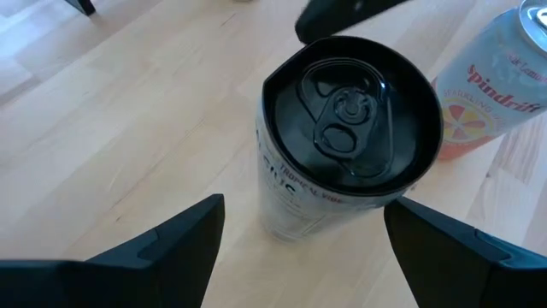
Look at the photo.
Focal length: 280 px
Going straight to the can located at (x=350, y=118) from the pale canned beverage located at (x=491, y=85), does the wrist move toward the image's right or left side? -> left
For an arm entering from the left edge of the camera's view, which of the can located at (x=350, y=118) or the pale canned beverage located at (x=491, y=85) is first in line? -> the can
